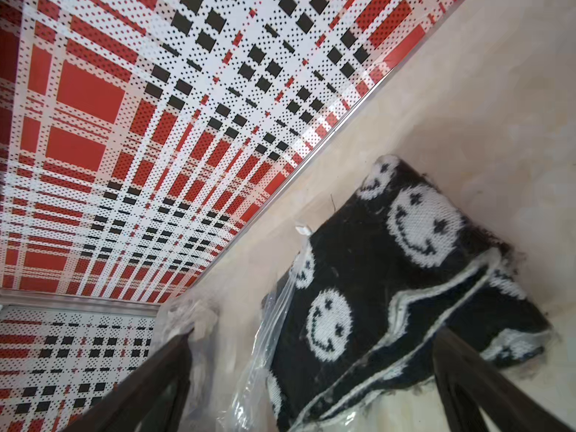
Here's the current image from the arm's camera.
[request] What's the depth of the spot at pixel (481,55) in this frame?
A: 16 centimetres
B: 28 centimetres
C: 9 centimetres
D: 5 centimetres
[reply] B
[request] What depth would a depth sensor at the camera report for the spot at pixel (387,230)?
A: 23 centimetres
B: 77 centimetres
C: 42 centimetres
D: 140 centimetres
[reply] A
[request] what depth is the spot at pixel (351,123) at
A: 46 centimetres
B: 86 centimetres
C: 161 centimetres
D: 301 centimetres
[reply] A
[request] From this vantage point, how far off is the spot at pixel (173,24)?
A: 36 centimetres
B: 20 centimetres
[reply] A
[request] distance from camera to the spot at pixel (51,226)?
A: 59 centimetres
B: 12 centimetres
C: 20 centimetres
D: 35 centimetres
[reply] A
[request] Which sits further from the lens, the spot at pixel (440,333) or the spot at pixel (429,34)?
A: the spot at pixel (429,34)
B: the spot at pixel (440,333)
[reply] A
